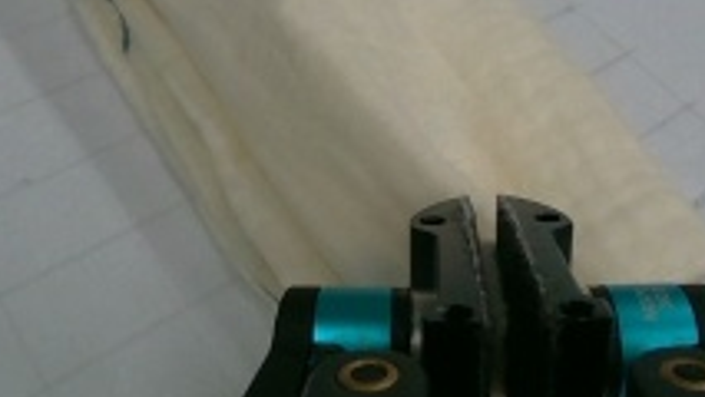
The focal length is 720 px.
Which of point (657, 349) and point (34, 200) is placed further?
point (34, 200)

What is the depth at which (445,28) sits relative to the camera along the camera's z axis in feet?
0.437

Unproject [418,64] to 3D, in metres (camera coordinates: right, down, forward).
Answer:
(0.012, -0.023, 0.122)

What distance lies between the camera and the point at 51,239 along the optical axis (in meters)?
0.137

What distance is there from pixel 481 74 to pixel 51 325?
0.087 metres

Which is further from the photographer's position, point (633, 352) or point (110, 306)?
point (110, 306)

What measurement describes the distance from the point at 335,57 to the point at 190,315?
5.2 cm

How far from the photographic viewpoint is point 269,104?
0.409ft

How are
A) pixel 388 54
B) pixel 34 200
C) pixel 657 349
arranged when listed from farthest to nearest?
pixel 34 200 > pixel 388 54 > pixel 657 349

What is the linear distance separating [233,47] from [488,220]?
0.060 metres

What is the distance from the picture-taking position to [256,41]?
13.0 centimetres

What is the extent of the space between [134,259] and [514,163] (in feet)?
0.235

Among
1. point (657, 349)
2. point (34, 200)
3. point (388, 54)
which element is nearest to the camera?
point (657, 349)

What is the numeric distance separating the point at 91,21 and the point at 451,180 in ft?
0.341

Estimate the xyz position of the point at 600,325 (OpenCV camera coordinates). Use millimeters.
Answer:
(26, 13, 72)

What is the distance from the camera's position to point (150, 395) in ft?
0.397

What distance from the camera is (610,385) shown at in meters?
0.075

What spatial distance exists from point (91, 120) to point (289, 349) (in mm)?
91

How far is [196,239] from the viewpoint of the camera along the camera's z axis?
13.7cm

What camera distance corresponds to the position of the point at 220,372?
0.406 feet

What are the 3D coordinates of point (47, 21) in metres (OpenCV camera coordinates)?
(-0.067, -0.039, 0.168)

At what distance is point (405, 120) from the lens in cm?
10.9

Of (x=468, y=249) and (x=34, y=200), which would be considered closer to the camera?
(x=468, y=249)
